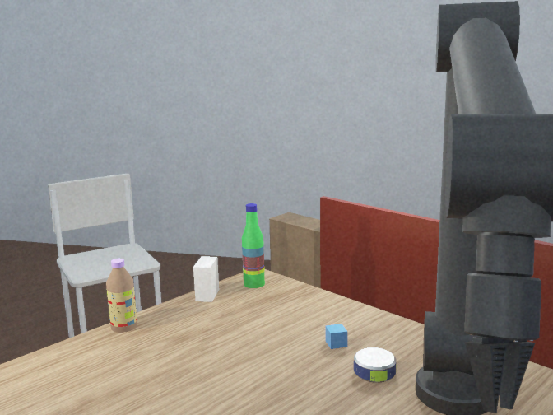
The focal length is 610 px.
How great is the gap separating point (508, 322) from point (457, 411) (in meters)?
0.576

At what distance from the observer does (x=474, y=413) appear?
3.635ft

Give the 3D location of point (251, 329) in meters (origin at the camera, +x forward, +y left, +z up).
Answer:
(1.451, 0.060, -0.291)

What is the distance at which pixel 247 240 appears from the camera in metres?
1.655

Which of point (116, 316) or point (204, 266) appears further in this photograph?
point (204, 266)

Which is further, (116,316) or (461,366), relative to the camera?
(116,316)

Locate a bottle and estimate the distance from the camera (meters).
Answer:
[121,298], 1.425 meters

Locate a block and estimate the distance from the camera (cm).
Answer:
(336,336), 135.1 cm

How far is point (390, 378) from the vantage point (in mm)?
1228

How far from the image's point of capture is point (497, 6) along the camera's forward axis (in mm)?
979

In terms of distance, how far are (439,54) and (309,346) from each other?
0.696m

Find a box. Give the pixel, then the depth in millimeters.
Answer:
[206, 279], 1590 millimeters

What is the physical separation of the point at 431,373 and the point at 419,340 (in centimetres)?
20.1

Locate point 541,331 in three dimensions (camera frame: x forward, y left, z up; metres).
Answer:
(1.589, -0.672, -0.316)

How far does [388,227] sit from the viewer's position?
73.05 inches

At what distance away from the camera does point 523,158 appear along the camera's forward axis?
1.954 feet

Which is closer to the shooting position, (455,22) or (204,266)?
(455,22)

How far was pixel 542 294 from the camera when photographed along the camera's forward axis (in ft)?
5.135

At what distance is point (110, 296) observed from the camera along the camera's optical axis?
142.7 centimetres

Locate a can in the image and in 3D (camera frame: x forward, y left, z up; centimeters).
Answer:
[374,365], at (122.2, -19.4, -31.3)

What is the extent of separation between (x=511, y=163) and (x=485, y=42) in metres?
0.337
